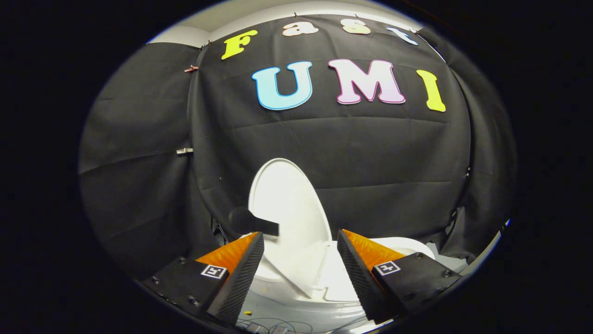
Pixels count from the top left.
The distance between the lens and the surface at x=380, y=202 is 0.74 m.
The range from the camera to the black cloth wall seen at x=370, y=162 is 0.70 m.
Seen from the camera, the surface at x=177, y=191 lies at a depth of 0.76 m.
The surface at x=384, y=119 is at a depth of 0.63 m.
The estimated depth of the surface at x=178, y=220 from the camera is 0.75 m.
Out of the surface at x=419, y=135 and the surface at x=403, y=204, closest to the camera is the surface at x=419, y=135.
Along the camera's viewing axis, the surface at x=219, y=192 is 0.89 m out.
